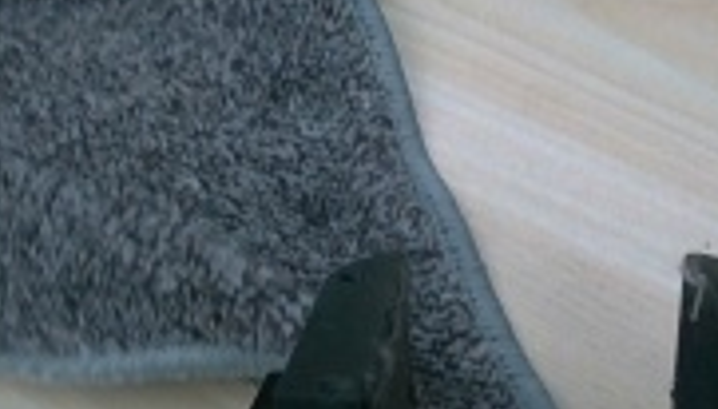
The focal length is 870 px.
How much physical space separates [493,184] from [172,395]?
70 mm

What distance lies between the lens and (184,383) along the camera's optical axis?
155 millimetres

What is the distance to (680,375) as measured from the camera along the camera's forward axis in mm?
98

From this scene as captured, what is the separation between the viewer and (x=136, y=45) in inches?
7.71

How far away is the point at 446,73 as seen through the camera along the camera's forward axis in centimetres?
18.0

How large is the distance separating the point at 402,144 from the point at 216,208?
0.123ft

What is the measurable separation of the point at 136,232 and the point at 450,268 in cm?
5.7

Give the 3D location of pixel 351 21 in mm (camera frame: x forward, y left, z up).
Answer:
(183, 1, 38)

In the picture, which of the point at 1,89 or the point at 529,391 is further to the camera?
the point at 1,89

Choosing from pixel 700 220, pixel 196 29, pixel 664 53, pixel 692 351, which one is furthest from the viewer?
pixel 196 29

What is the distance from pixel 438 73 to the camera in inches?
7.11

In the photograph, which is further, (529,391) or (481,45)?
(481,45)

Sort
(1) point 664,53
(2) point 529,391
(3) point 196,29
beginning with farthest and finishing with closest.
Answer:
(3) point 196,29
(1) point 664,53
(2) point 529,391

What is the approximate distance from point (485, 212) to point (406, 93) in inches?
1.22

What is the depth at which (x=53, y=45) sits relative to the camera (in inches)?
7.91

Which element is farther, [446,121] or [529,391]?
[446,121]

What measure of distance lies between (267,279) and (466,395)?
41 mm

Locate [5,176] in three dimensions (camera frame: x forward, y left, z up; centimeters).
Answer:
(17.6, 6.7, 0.5)

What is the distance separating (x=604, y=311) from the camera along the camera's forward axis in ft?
0.48

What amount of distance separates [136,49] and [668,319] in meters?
0.12

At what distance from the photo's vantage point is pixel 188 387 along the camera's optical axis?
15.5 cm

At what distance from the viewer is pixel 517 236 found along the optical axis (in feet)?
0.52

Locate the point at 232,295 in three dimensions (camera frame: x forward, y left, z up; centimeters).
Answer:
(14.6, 2.0, -1.5)
